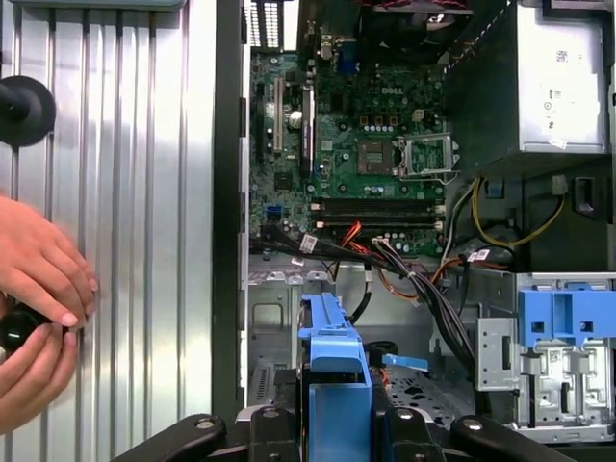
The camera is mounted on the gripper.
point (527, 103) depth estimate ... 0.33 m
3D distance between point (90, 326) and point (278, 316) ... 0.22 m
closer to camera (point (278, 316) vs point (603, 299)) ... point (603, 299)
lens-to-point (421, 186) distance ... 0.46 m
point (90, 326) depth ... 0.45 m
